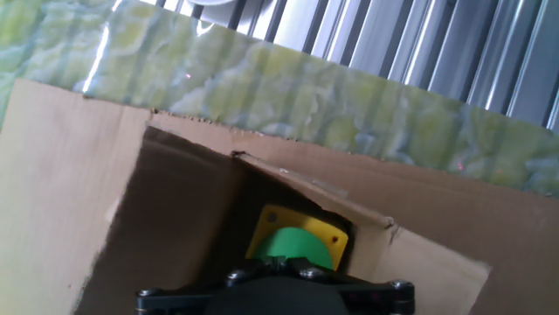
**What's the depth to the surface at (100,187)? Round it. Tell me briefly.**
The surface at (100,187) appears at a camera distance of 38 cm.

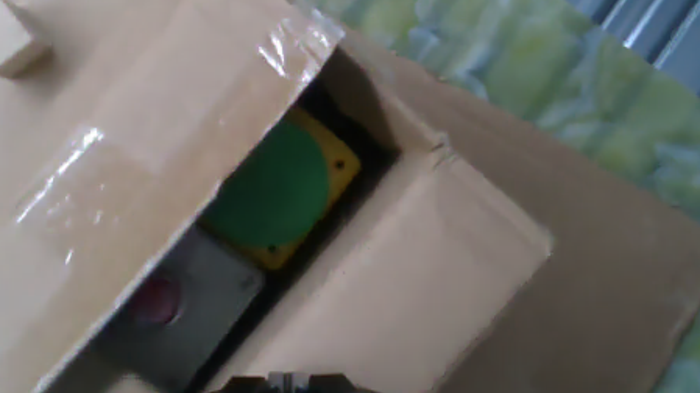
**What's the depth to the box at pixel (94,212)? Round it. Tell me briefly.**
The box at pixel (94,212) appears at a camera distance of 24 cm.

